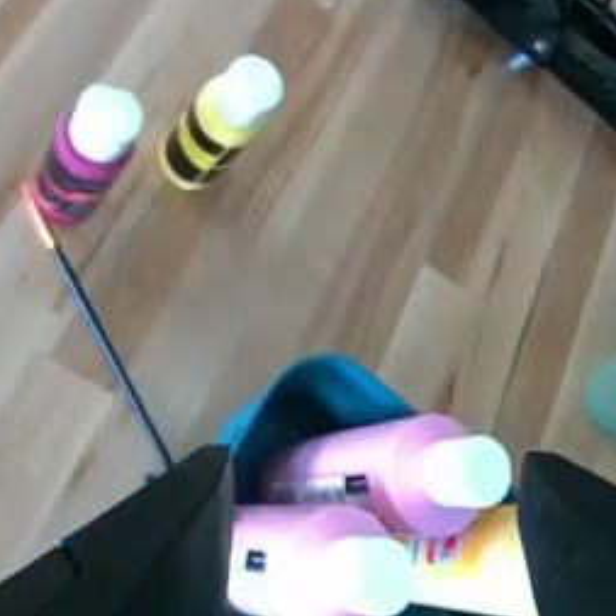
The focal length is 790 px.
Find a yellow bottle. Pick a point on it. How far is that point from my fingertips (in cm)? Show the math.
Where the fingertips would meet: at (384, 499), depth ≈ 11.0 cm
Yellow bottle: at (244, 91), depth ≈ 35.7 cm
Forward = object depth - fingertip depth = 35.7 - 11.0 = 24.7 cm
Right of the fingertips ≈ -4.0 cm
Down from the fingertips ≈ -14.2 cm
Total distance = sqrt(forward^2 + right^2 + down^2) = sqrt(24.7^2 + (-4.0)^2 + (-14.2)^2) = 28.8 cm
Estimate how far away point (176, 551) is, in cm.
7.5
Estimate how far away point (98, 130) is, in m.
0.325
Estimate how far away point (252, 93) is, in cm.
35.8
